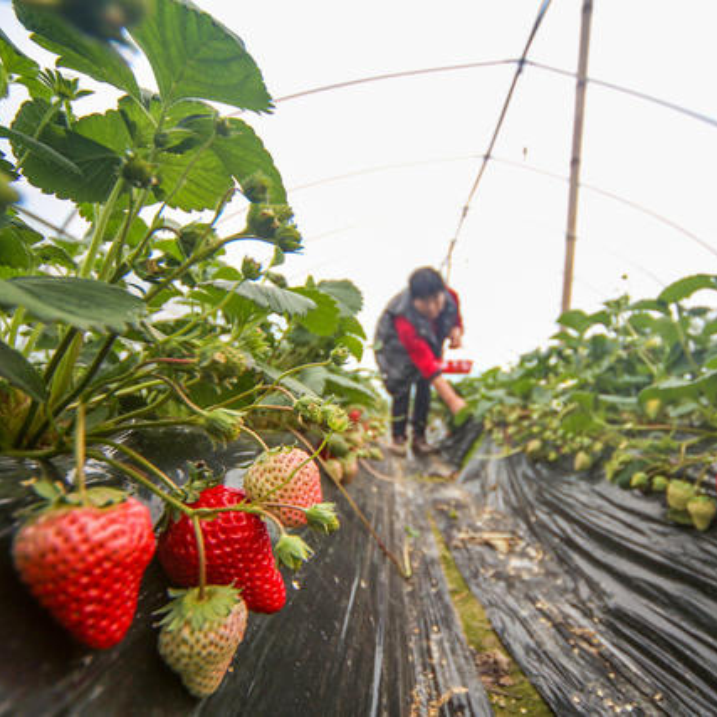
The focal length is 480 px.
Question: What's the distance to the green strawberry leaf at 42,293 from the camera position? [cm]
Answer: 13.6 centimeters.

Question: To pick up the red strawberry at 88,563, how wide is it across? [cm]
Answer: 3.6 centimeters.

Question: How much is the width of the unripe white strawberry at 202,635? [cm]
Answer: 2.4 centimeters.

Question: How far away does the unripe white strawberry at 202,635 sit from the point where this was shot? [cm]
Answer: 14.5 centimeters.

